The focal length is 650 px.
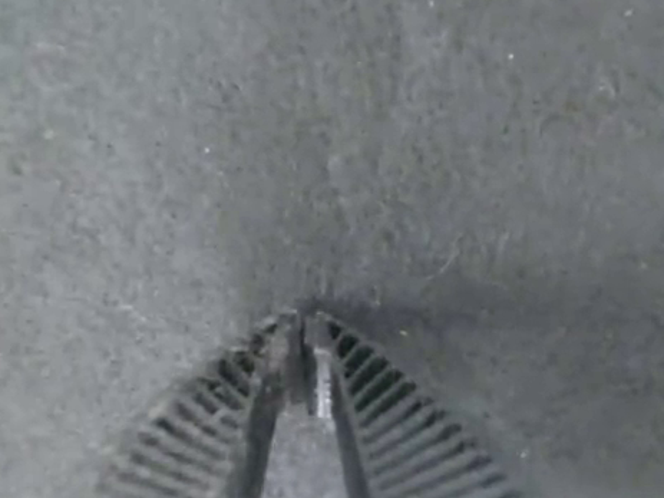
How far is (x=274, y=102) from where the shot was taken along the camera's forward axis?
117mm

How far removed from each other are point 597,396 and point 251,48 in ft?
0.298

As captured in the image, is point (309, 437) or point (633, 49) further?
point (309, 437)

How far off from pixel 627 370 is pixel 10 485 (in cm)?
12.7

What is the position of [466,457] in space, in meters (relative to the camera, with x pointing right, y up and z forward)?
(0.018, -0.028, 0.088)

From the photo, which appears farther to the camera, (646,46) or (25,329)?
(25,329)

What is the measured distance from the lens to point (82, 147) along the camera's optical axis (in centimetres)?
12.1

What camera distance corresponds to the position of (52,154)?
0.122m

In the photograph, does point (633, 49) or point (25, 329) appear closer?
point (633, 49)

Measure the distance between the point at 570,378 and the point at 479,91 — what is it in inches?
2.22

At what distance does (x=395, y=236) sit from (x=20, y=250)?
0.072m

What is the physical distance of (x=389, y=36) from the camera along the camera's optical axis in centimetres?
11.3

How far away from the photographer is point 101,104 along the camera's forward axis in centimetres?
11.9

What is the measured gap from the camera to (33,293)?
128 mm

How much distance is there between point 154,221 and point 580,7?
84 mm

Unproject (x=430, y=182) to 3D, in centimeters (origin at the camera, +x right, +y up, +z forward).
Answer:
(1.8, 1.2, 11.7)

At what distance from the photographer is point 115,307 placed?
12.8 centimetres

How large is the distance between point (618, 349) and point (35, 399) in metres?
0.115

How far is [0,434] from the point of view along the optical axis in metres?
0.136

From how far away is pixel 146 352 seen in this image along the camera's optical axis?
0.424 ft

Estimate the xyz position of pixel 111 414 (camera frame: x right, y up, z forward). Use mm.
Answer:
(-44, -33, 133)
